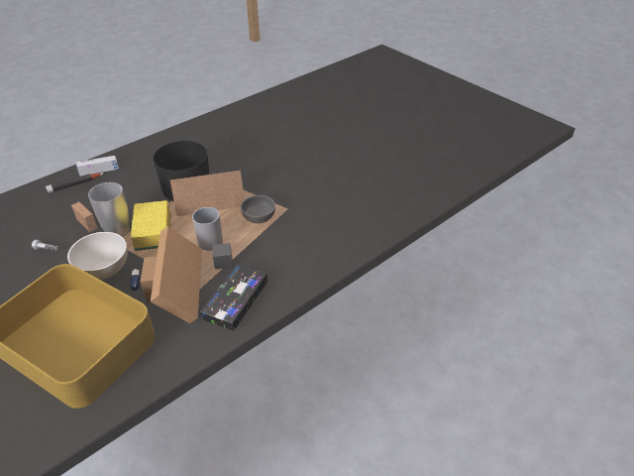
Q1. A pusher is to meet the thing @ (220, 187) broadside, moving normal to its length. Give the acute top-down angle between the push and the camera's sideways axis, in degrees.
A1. 77°

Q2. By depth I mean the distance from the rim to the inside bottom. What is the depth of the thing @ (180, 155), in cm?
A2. 8.3 cm

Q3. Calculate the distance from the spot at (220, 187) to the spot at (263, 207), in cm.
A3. 9.9 cm

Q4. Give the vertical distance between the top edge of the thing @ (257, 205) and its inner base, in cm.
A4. 2.0 cm

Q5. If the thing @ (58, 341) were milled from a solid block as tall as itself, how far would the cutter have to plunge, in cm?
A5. 6.3 cm

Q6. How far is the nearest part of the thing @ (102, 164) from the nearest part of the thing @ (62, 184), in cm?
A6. 1.5 cm

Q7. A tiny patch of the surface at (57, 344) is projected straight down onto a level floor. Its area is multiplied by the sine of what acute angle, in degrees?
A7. 90°

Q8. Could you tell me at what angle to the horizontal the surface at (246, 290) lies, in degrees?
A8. 0°

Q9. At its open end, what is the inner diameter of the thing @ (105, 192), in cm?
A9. 6.2 cm

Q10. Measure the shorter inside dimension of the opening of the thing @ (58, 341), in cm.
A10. 16.9 cm

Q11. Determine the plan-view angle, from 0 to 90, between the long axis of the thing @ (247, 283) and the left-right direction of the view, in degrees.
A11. 66°

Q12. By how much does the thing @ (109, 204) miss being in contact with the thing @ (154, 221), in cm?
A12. 0.8 cm

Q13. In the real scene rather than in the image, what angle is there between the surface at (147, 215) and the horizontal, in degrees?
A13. 0°

